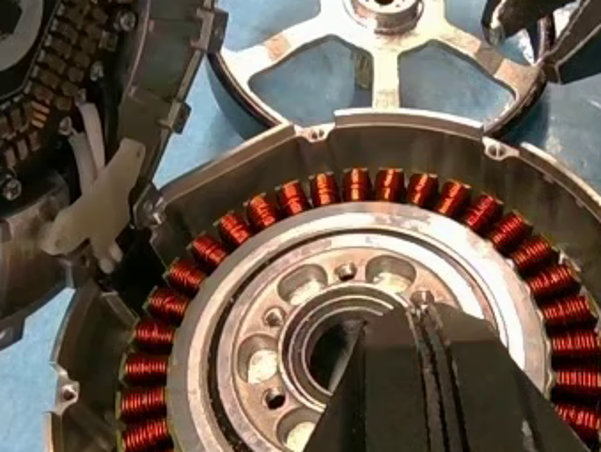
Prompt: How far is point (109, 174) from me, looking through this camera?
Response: 11.6 centimeters

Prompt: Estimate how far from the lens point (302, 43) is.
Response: 15.6 centimeters

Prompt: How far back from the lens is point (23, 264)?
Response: 10.7 centimeters

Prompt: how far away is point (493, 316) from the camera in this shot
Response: 10.9 centimeters

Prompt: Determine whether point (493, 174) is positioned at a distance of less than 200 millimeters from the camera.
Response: Yes

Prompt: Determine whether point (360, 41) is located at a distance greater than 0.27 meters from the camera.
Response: No

